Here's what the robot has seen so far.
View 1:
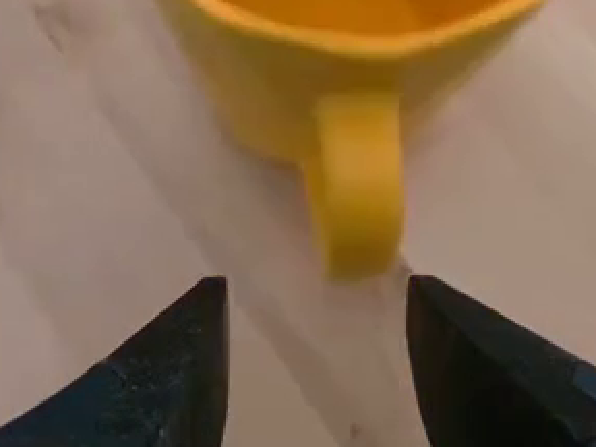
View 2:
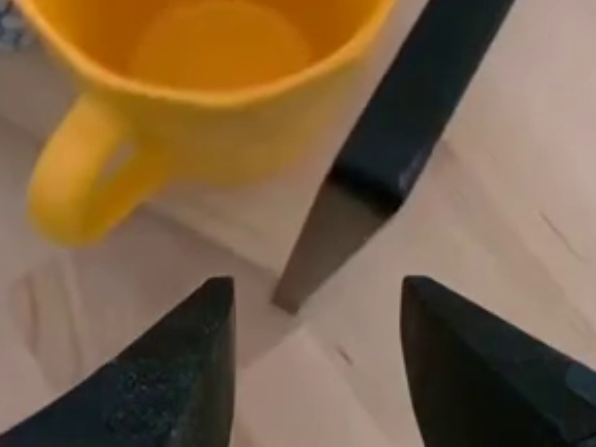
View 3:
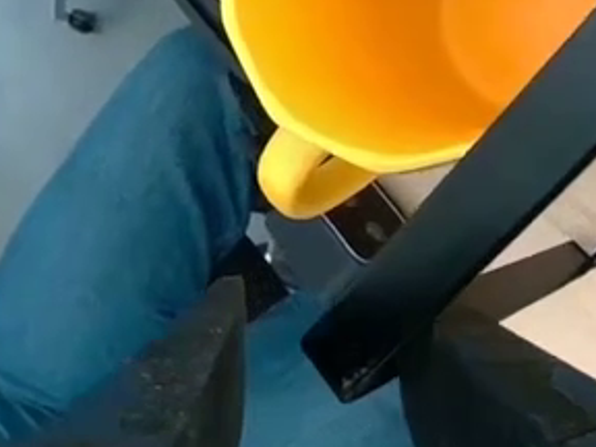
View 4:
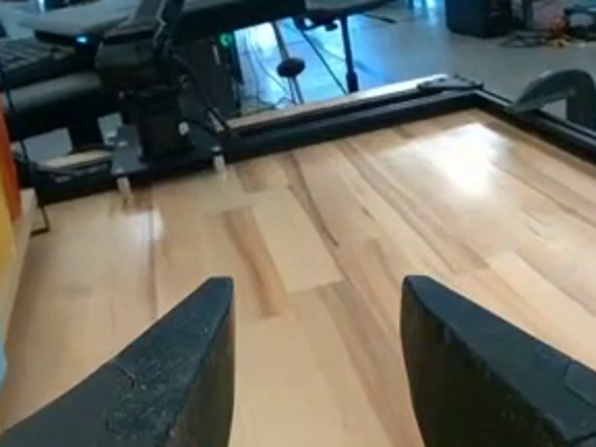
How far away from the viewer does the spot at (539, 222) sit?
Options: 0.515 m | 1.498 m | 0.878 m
0.515 m
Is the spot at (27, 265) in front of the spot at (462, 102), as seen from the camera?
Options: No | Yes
Yes
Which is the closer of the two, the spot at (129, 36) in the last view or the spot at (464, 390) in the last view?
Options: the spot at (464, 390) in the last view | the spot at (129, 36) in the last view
the spot at (464, 390) in the last view
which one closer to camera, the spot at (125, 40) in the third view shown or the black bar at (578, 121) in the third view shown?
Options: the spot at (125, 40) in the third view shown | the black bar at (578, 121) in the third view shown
the black bar at (578, 121) in the third view shown
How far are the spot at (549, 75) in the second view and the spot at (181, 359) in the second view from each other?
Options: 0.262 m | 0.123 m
0.262 m
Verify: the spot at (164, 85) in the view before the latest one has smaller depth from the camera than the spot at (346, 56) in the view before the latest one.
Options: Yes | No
No
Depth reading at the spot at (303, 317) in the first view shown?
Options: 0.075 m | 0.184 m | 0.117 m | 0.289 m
0.184 m
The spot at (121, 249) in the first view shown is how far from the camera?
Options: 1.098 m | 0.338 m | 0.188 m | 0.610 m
0.188 m
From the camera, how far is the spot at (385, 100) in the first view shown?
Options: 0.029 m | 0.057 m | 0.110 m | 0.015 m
0.110 m
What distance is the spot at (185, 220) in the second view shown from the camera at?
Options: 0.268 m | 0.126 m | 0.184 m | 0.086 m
0.268 m
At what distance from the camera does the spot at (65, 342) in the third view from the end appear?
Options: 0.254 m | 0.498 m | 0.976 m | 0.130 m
0.254 m
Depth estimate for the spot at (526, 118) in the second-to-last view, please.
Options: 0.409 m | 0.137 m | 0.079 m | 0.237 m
0.079 m
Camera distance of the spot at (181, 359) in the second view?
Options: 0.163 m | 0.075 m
0.075 m
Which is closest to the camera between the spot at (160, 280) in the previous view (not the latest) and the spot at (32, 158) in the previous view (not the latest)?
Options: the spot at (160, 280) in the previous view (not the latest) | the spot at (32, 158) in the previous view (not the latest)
the spot at (160, 280) in the previous view (not the latest)
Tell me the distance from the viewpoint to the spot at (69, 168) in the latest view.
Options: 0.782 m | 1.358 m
0.782 m
